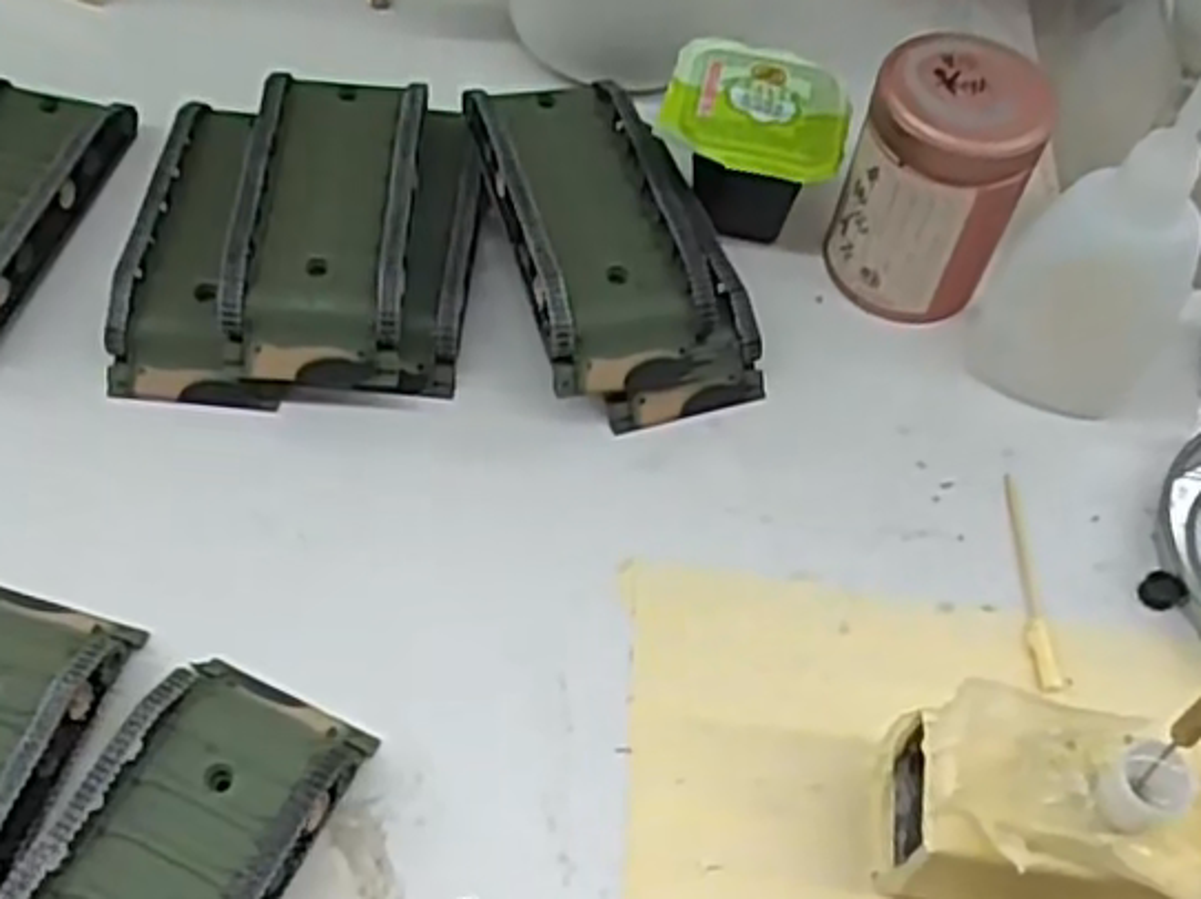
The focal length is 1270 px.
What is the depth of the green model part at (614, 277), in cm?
33.9
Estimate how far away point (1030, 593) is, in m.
0.307
